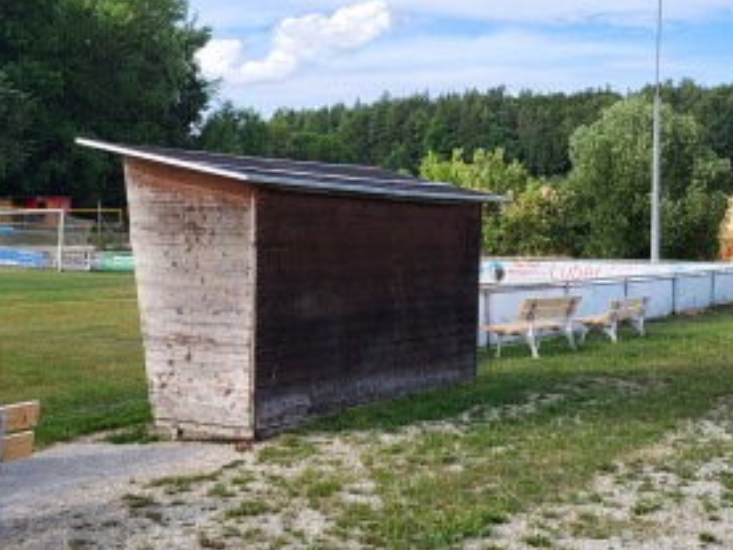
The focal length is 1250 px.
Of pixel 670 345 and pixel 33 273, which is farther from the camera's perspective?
pixel 33 273

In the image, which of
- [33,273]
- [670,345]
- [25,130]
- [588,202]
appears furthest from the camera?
[25,130]

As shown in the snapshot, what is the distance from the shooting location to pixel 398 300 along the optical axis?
13.1m

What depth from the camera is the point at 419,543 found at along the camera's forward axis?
7.23 meters

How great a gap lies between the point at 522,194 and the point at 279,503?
49903 millimetres

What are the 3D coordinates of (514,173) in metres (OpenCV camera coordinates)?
(7.57, -5.20, 63.17)

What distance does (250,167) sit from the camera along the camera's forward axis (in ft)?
37.2

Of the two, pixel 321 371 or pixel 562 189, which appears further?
pixel 562 189

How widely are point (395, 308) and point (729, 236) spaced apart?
54.6m

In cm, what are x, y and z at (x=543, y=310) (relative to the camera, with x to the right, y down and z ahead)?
(258, 52, 1801)

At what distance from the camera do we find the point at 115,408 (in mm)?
12916

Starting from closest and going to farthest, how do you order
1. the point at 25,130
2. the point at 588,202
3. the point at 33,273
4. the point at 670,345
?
the point at 670,345 → the point at 33,273 → the point at 588,202 → the point at 25,130

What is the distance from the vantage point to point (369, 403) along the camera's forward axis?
12686mm

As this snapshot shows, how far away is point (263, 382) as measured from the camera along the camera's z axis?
11.0 m

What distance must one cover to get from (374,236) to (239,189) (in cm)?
209

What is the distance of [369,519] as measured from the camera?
783 centimetres

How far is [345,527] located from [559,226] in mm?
49203

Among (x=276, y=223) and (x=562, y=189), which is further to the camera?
(x=562, y=189)

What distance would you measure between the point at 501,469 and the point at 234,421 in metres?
2.72

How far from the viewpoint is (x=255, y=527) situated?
25.4ft

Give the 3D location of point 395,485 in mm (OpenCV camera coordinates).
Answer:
(210, 1494, 8880)

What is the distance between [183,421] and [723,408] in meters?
5.50

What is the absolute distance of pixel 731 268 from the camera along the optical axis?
99.8ft
